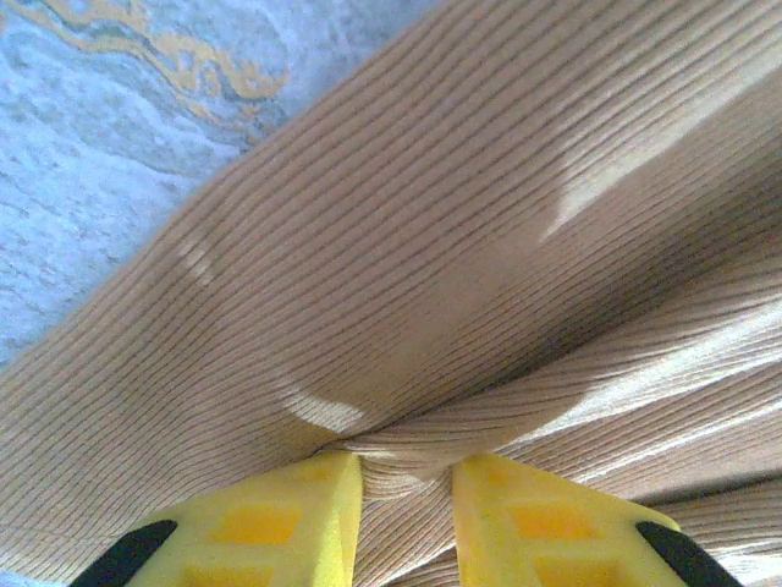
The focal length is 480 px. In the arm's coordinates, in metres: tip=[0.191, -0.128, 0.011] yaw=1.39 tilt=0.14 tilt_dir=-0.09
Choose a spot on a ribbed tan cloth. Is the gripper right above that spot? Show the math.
Ribbed tan cloth: pixel (508, 247)
Where the gripper would land: (403, 474)
Gap right in the image ~ 0.014 m
Gap up in the image ~ 0.051 m
Image right, in the arm's axes = (cos(yaw), sin(yaw)) = (cos(1.39), sin(1.39)) = (0.180, 0.984)
Image up, in the arm's axes = (-sin(yaw), cos(yaw)) = (-0.984, 0.180)
Move = gap right * image right + gap up * image up = 0.014 * (0.180, 0.984) + 0.051 * (-0.984, 0.180) = (-0.048, 0.023) m
Goal = tip + move = (0.191, -0.128) + (-0.048, 0.023) = (0.143, -0.105) m
Length of the move = sqrt((-0.048)**2 + 0.023**2) = 0.053 m
Lined up (within 0.02 m)? 0.053 >= 0.02, so no
